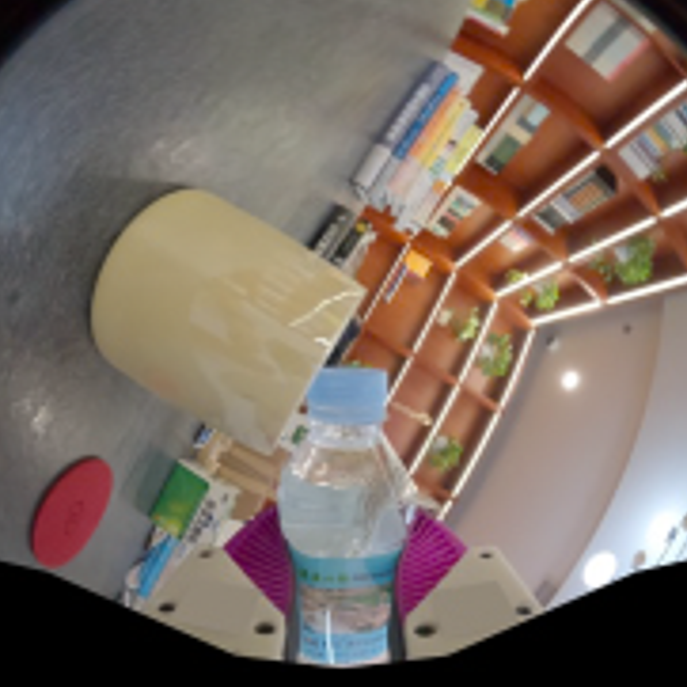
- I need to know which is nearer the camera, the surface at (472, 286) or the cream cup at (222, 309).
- The cream cup at (222, 309)
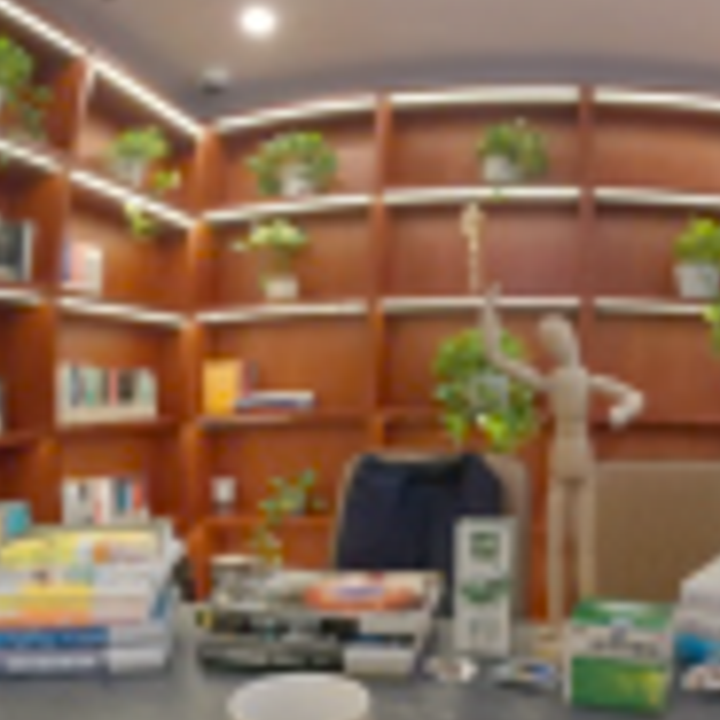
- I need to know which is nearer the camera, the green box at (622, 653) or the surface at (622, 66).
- The green box at (622, 653)
